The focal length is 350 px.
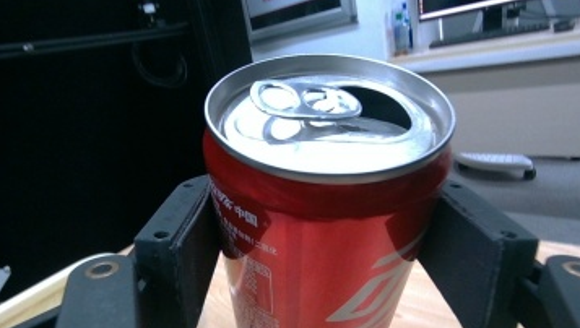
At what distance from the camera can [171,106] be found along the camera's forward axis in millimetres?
1585

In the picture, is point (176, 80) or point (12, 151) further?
point (176, 80)

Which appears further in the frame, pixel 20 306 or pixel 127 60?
pixel 127 60

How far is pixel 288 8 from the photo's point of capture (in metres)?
1.648

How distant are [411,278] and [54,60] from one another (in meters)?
1.352

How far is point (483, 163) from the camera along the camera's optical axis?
184.5cm

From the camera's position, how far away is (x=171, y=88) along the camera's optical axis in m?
1.580

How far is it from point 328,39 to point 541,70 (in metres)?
0.819

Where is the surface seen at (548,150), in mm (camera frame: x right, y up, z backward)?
(954, 51, -1301)

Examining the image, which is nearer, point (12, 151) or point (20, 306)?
point (20, 306)

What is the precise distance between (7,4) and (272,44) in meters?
1.037

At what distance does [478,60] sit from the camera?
1.310 metres

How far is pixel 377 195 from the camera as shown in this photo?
6.7 cm

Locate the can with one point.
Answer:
(327,250)

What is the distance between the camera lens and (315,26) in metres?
1.600

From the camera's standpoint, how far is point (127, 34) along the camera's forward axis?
1.412 meters

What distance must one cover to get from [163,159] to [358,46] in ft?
3.219

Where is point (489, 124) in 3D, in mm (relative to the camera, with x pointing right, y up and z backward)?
(779, 155, -1380)
